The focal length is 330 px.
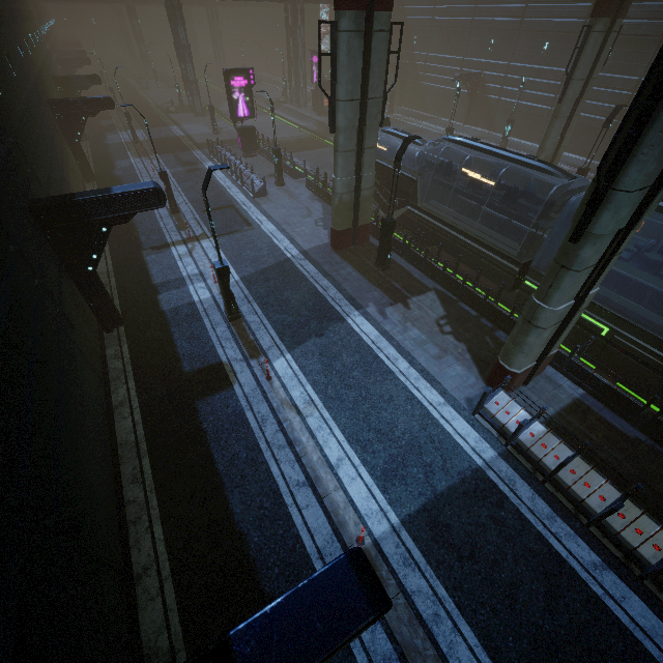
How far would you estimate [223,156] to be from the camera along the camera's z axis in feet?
89.5

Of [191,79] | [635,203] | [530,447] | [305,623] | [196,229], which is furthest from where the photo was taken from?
[191,79]

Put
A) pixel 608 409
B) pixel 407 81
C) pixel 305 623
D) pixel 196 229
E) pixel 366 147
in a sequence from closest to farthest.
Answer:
pixel 305 623 < pixel 608 409 < pixel 366 147 < pixel 196 229 < pixel 407 81

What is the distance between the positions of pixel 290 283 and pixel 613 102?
106ft

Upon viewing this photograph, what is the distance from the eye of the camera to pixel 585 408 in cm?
1058

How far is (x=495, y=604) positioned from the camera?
276 inches

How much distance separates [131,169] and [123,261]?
14.5m

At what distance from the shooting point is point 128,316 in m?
13.5

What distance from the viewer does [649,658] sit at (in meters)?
6.44

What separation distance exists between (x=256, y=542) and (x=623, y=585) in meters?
8.19

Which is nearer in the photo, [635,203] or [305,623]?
[305,623]

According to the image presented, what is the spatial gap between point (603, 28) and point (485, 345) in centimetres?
1902

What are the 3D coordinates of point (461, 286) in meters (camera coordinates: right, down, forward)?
(5.59, -1.94, 14.24)

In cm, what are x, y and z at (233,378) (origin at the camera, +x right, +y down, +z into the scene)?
(-332, 160, 1124)

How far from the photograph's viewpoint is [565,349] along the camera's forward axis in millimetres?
13703

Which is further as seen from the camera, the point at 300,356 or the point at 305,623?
the point at 300,356

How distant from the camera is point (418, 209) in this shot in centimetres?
1688

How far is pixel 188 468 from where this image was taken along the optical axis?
8.99 m

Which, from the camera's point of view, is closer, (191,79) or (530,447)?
(530,447)

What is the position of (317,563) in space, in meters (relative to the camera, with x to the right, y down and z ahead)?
(-0.32, 5.23, 7.48)

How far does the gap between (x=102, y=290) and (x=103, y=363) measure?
8.51 ft

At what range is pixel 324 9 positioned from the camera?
53.4 meters

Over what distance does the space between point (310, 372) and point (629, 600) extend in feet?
30.9
